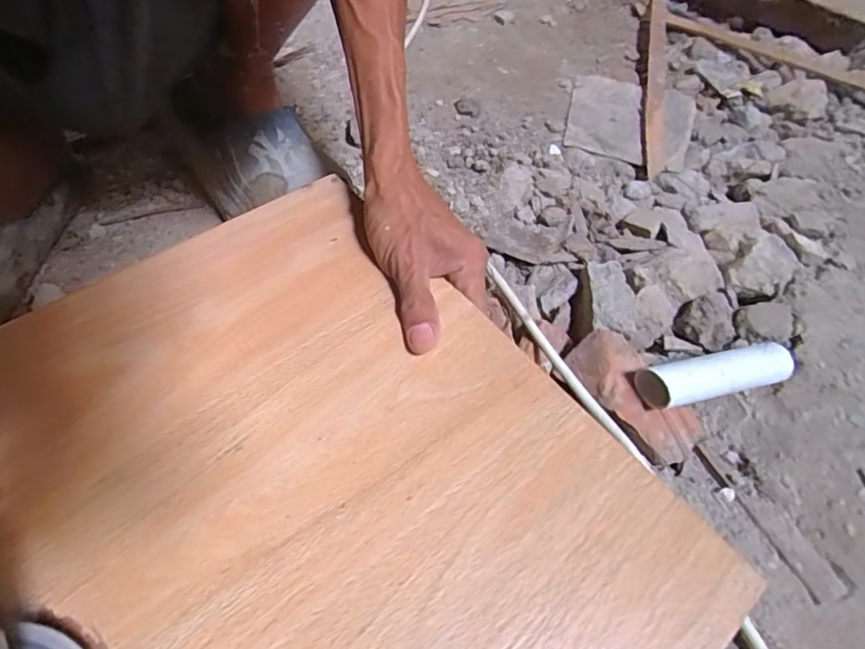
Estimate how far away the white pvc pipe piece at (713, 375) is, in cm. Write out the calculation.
Endpoints: (636, 393), (794, 360)
Real size ≈ 12.3 cm
Size in pixels = sqrt((794 - 636)^2 + (393 - 360)^2) = 161 px
Focal length ≈ 520 px
Depth = focal length * real size / size in pixels = 520 * 12.3 / 161 = 39.7 cm
